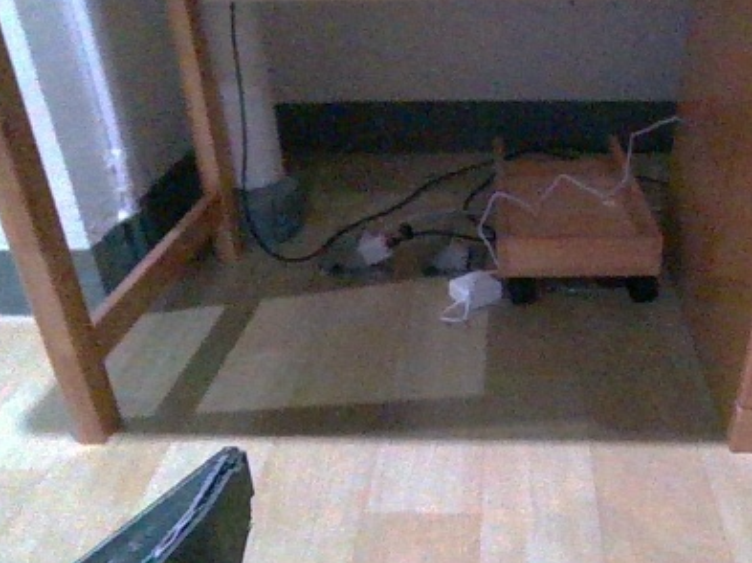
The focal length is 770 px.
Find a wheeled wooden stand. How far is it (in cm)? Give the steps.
Pixel: (626, 240)
Endpoints: (494, 222), (653, 219)
Size in the image = sqrt((653 - 494)**2 + (222 - 219)**2) = 159 px
True size ~ 25.4 cm
Depth = focal length * true size / size in the image = 770 * 25.4 / 159 = 123.0 cm
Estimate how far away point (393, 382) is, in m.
1.011
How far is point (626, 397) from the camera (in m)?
0.982
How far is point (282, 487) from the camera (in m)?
0.850
